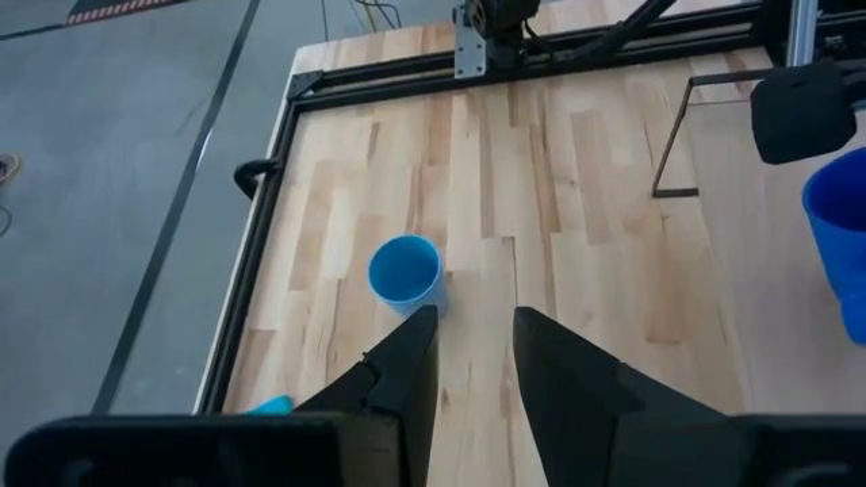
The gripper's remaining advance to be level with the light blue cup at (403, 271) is 0.384 meters.
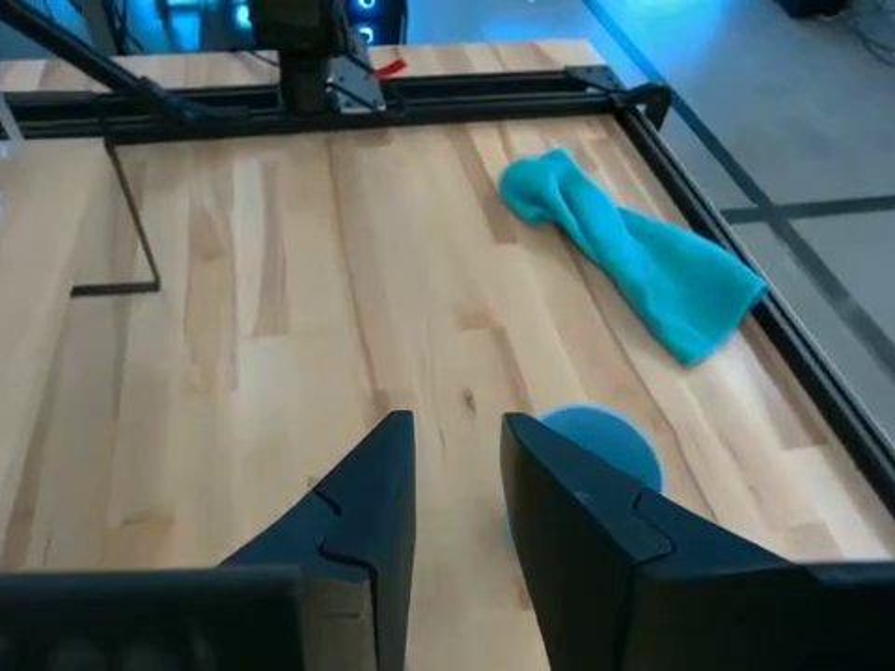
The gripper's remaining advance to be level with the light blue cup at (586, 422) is 0.220 meters.
